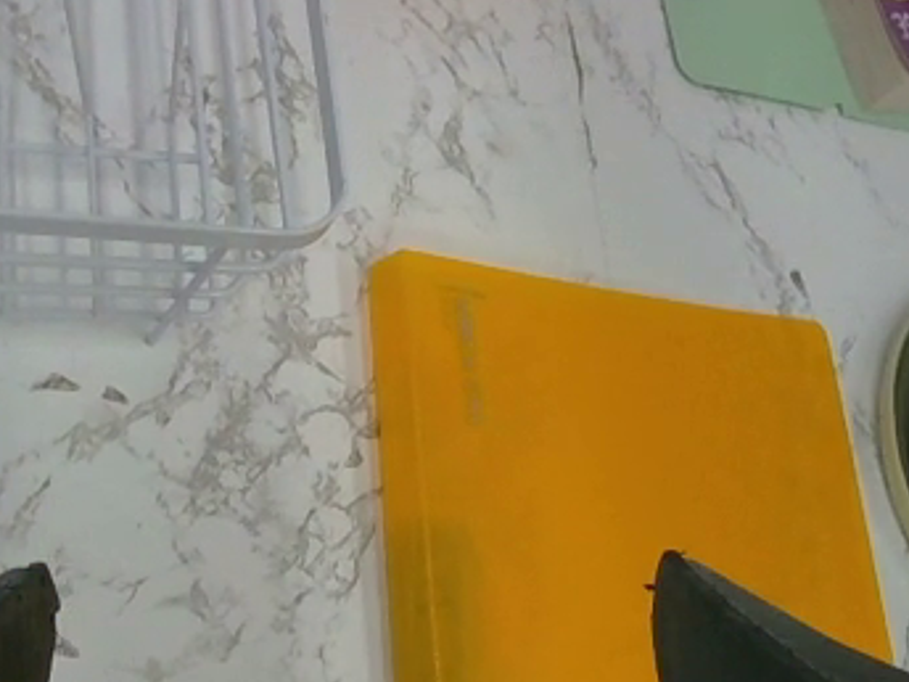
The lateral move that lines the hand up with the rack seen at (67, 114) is 0.110m to the left.
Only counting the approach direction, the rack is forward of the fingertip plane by 0.272m.
